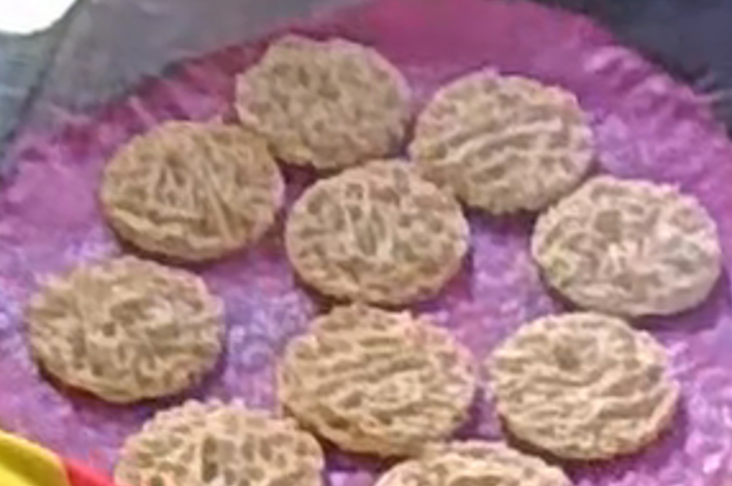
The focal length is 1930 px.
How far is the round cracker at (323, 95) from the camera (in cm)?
86.3
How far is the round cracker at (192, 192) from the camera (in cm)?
83.4
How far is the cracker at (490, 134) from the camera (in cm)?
84.7
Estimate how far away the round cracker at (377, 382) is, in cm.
75.9
